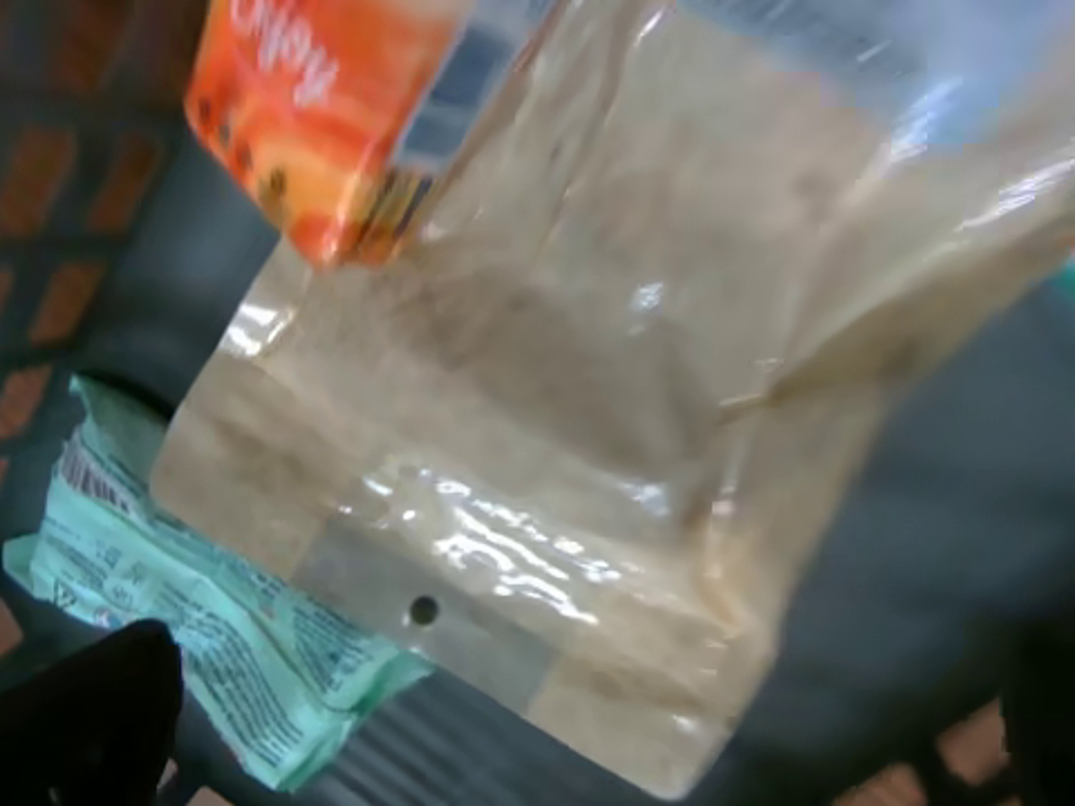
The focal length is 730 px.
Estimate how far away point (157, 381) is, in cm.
20.4
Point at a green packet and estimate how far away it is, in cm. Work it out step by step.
Position in the image: (292, 672)
Edges: (56, 471), (347, 737)
Apparent size = √((347 − 56)² + (737 − 471)²) = 394 px
Real size ≈ 10.8 cm
Depth = focal length × real size / apparent size = 730 × 10.8 / 394 = 20.0 cm
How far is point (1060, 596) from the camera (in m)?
0.172
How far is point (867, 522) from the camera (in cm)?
18.2
